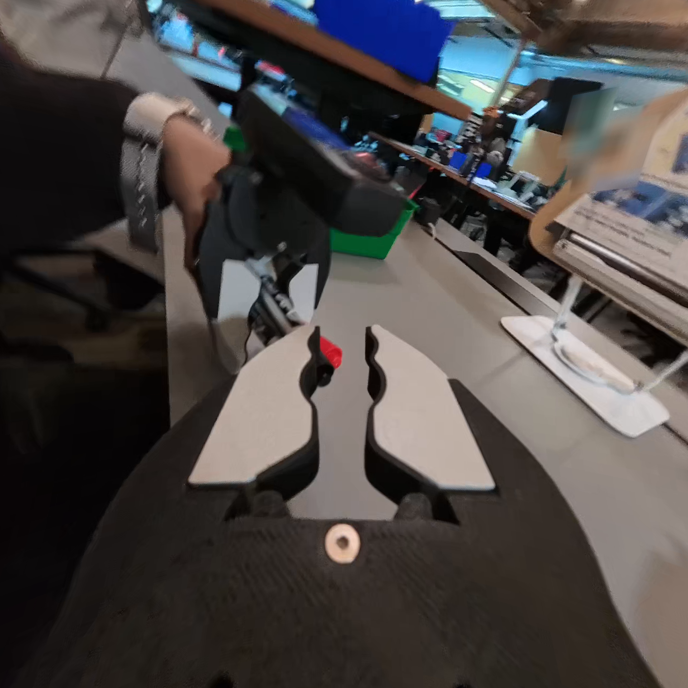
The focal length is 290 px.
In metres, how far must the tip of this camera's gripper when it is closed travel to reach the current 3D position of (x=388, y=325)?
0.240

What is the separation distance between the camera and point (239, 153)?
162 mm

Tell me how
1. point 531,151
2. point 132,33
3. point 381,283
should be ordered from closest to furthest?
1. point 381,283
2. point 132,33
3. point 531,151

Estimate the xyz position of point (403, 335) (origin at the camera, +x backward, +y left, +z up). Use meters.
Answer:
(-0.369, -0.076, 0.010)

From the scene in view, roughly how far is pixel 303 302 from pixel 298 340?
0.407 feet

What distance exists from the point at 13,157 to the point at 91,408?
0.611 ft

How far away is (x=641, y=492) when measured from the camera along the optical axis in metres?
0.292

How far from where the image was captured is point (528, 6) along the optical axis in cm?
490.3

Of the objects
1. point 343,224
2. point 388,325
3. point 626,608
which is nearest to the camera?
point 343,224

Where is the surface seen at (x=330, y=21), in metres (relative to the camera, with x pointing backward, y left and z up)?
(-0.585, 0.026, 0.654)

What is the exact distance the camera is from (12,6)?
1.856 ft

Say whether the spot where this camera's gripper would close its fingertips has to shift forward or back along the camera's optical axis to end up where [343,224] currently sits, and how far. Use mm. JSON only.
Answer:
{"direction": "back", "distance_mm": 18}

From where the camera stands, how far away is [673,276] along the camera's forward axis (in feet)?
0.996

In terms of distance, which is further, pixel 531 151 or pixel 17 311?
pixel 531 151

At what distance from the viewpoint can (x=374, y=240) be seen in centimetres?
49.2

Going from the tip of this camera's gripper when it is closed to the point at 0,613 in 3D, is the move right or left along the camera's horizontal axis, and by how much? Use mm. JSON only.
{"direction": "left", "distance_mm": 181}

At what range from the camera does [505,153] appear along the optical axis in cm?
196.1

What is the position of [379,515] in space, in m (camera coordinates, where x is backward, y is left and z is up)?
(-0.198, -0.024, -0.118)

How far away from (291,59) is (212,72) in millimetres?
3133

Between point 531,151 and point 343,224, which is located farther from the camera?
point 531,151

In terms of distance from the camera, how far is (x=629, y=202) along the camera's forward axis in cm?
34.7

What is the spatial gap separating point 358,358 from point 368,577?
266mm

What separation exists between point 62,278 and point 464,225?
2.702 meters

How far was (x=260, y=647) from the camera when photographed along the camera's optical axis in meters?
0.040

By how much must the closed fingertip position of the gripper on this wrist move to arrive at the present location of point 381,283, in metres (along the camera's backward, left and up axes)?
(-0.313, -0.060, 0.089)

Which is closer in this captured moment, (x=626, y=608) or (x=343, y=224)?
(x=343, y=224)

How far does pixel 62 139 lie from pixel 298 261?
6.18 inches
